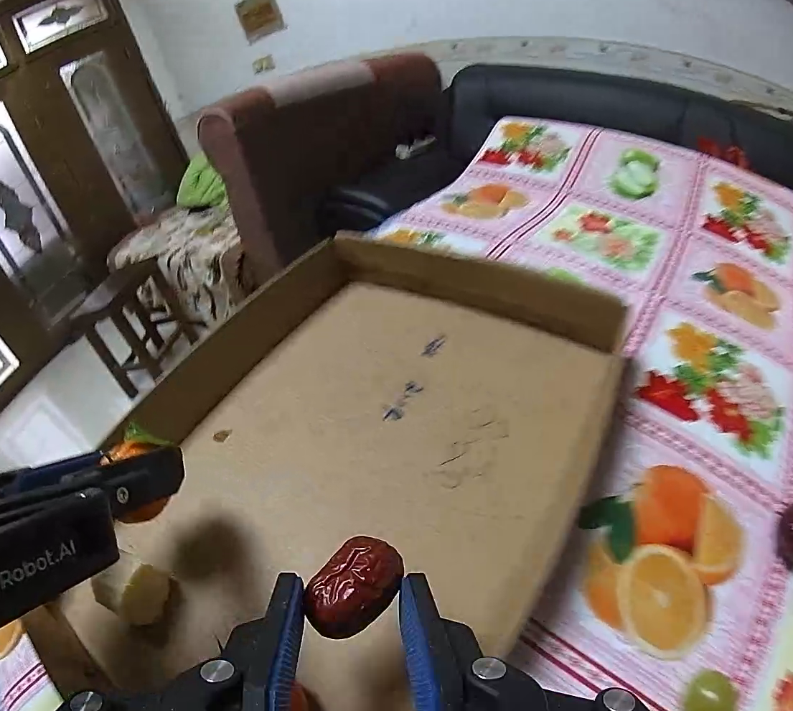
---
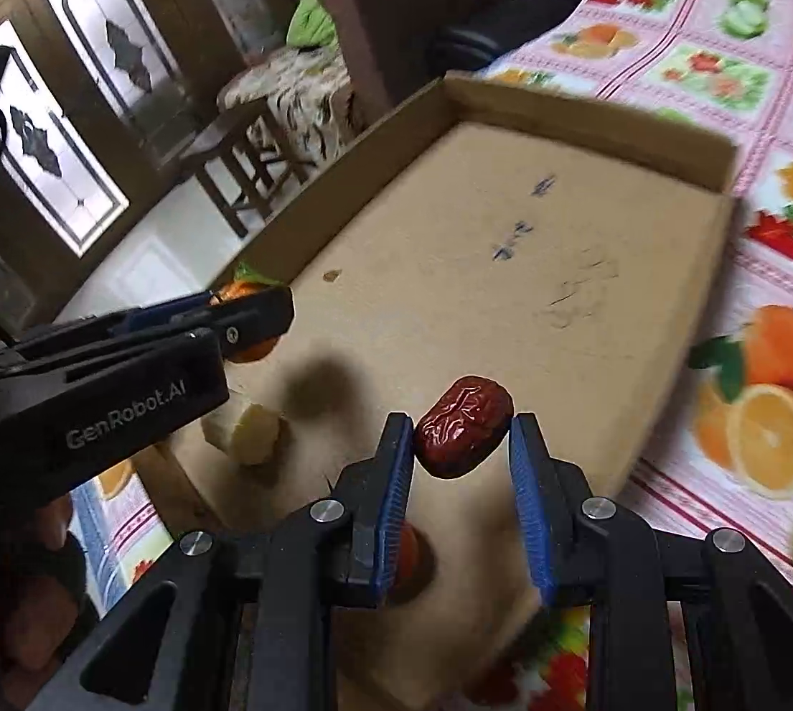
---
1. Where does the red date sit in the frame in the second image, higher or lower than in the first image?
higher
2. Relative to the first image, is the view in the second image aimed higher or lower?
lower
